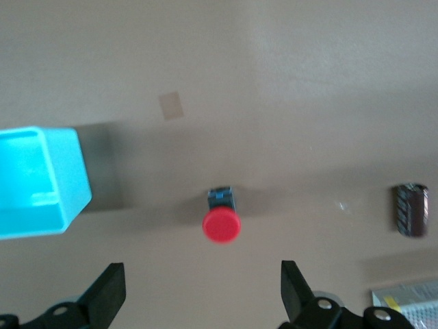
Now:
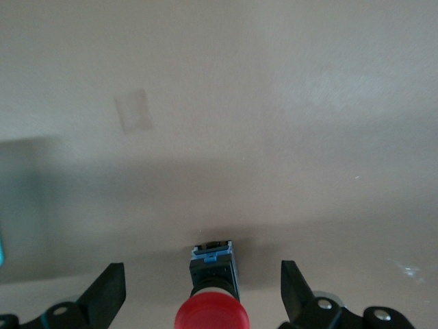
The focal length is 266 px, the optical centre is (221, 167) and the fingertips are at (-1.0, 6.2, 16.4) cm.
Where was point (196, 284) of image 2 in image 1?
[212, 208]
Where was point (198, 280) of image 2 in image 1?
[213, 206]
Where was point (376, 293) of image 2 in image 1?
[321, 219]
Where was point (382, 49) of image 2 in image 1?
[330, 66]
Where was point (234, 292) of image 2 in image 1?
[234, 212]
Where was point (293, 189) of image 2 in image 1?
[271, 155]
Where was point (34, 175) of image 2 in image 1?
[108, 145]
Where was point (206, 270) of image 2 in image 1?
[217, 203]
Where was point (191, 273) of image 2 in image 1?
[209, 202]
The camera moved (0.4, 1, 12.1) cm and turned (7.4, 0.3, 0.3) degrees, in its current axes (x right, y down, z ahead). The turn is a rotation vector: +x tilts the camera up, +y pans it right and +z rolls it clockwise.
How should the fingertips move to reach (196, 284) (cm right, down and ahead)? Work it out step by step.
Match in image 1: (212, 208)
Lens distortion: small
Without the rotation = (212, 208) rotated by (-7.4, -0.3, -0.3) degrees = (211, 244)
Disparity in y = 244 - 284 = -40 px
Pixels from centre = 244 - 167 = 77 px
Depth = (focal length * move down - pixels from centre * move ahead) / disparity = (266 * 1 - 77 * 12.1) / (-40) = (266 - 931.7) / (-40) = -665.7 / (-40) = 16.6 cm
Right of the camera = (x - centre x) * depth / focal length = (196 - 221) * 16.6 / 266 = -1.6 cm
Down from the camera = (y - centre y) * depth / focal length = (284 - 167) * 16.6 / 266 = 7.3 cm
From the fingertips = (right, down, depth) - fingertips = (-1.6, 7.3, 16.6) - (-1.0, 6.2, 16.4) = (-0.6, 1.1, 0.2) cm
If I closed now, would that point be between the fingertips? maybe
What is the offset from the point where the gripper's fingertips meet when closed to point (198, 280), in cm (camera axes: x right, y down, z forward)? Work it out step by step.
Match in image 1: (213, 206)
Lens distortion: small
Without the rotation = (213, 206) rotated by (-7.4, -0.3, -0.3) degrees = (212, 242)
Disparity in y = 242 - 280 = -38 px
Pixels from centre = 242 - 167 = 75 px
Depth = (focal length * move down - pixels from centre * move ahead) / disparity = (266 * 1 - 75 * 12.1) / (-38) = (266 - 907.5) / (-38) = -641.5 / (-38) = 16.9 cm
Right of the camera = (x - centre x) * depth / focal length = (198 - 221) * 16.9 / 266 = -1.5 cm
Down from the camera = (y - centre y) * depth / focal length = (280 - 167) * 16.9 / 266 = 7.2 cm
From the fingertips = (right, down, depth) - fingertips = (-1.5, 7.2, 16.9) - (-1.0, 6.2, 16.4) = (-0.5, 1.0, 0.5) cm
If I closed now, would that point be between the fingertips? maybe
